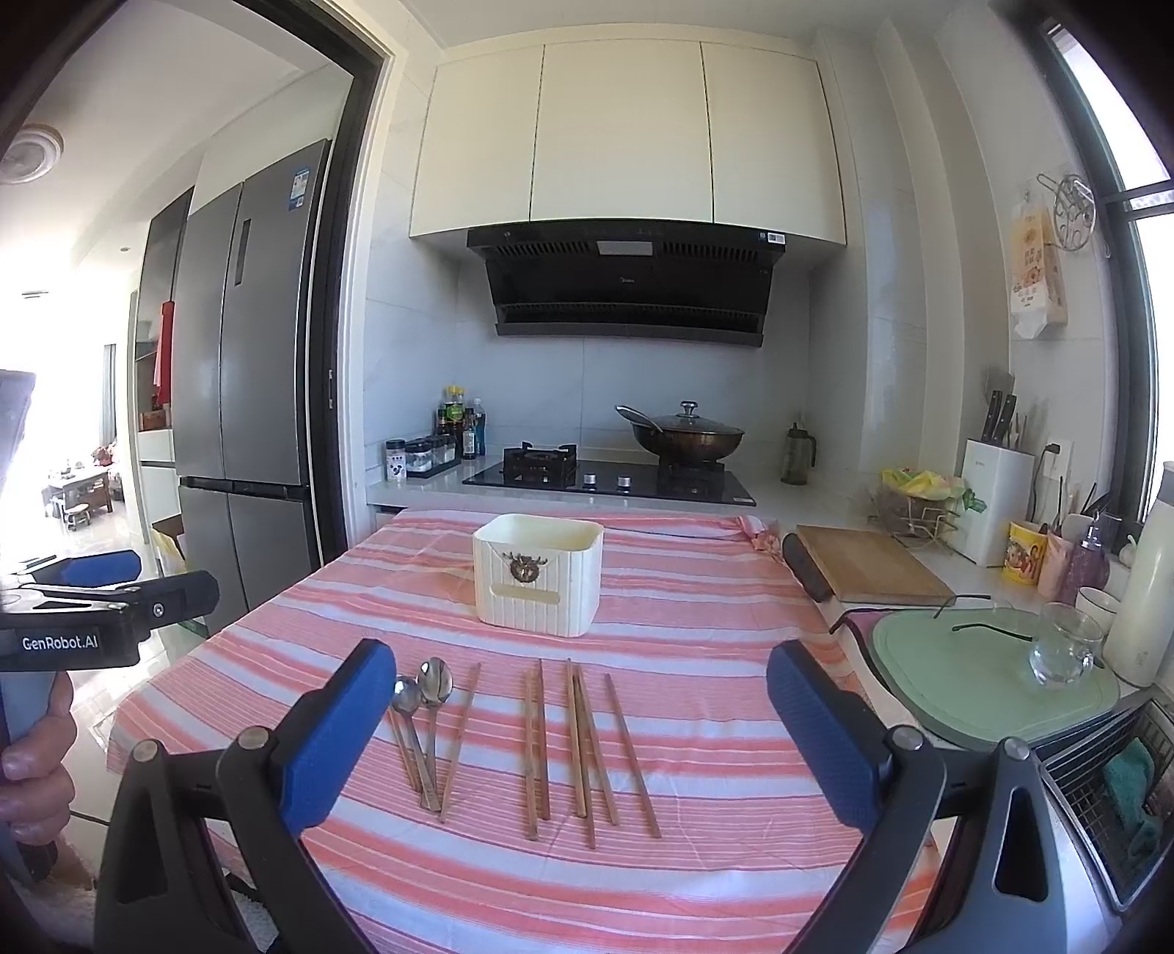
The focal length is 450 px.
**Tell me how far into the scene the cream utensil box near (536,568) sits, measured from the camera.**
Looks like 56.0 cm.

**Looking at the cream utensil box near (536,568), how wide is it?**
About 16.7 cm.

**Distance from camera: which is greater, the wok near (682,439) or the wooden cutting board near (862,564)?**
The wok, it's more distant.

